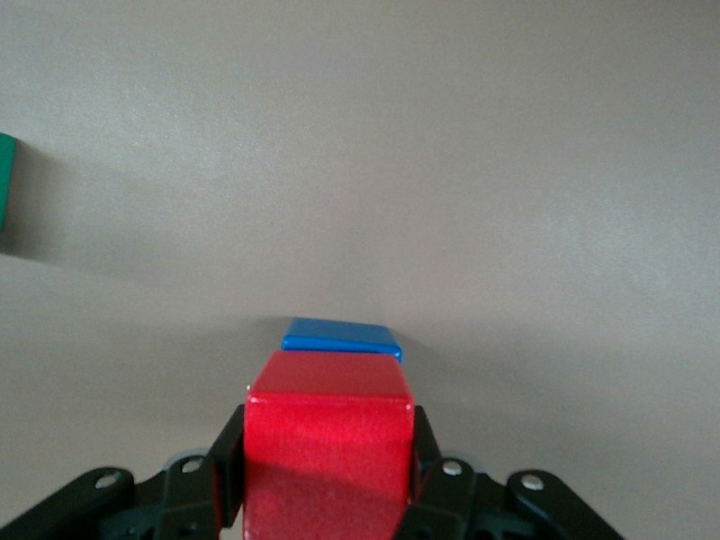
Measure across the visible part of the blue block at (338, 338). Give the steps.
Actual size ≈ 4.8 cm
Endpoints: (286, 333), (398, 344)
Size in pixels = √((398 - 286)² + (344 - 333)²) = 113 px
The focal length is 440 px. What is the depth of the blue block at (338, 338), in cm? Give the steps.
Depth = focal length · actual size / size in pixels = 440 · 4.8 / 113 = 18.7 cm
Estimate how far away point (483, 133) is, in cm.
22.3
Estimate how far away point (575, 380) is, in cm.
23.5
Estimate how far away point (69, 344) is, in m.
0.218
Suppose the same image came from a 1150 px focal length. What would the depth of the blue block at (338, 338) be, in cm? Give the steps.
Depth = focal length · actual size / size in pixels = 1150 · 4.8 / 113 = 48.8 cm
